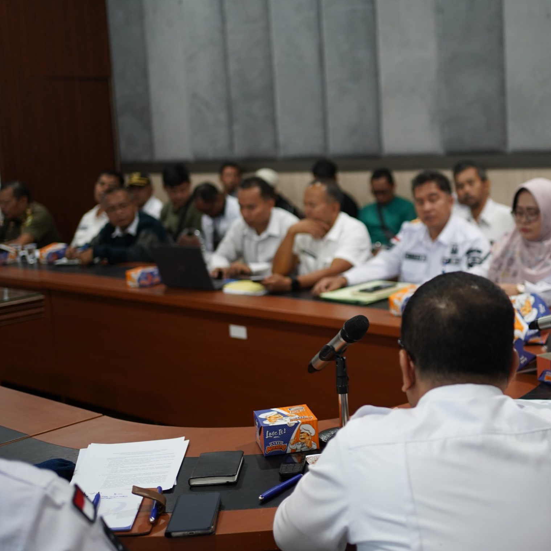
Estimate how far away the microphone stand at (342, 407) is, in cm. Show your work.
Edges: (341, 355), (322, 447)
Physical size across the line of sight ≈ 23.0 cm
Apparent size = √((341 - 322)² + (447 - 355)²) = 94 px
Focal length ≈ 730 px
Distance = focal length × physical size / apparent size = 730 × 23.0 / 94 = 178.6 cm
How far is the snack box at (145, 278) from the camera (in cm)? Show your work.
Edges: (125, 278), (160, 275)
Physical size across the line of sight ≈ 18.6 cm
Apparent size = √((160 - 125)² + (278 - 275)²) = 35 px
Distance = focal length × physical size / apparent size = 730 × 18.6 / 35 = 387.9 cm
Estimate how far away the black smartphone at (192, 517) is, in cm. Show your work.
Edges: (165, 535), (219, 493)
Physical size across the line of sight ≈ 13.6 cm
Apparent size = √((219 - 165)² + (535 - 493)²) = 68 px
Distance = focal length × physical size / apparent size = 730 × 13.6 / 68 = 146.0 cm
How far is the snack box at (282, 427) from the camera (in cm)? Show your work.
Edges: (256, 434), (318, 426)
Physical size across the line of sight ≈ 15.0 cm
Apparent size = √((318 - 256)² + (434 - 426)²) = 63 px
Distance = focal length × physical size / apparent size = 730 × 15.0 / 63 = 173.8 cm
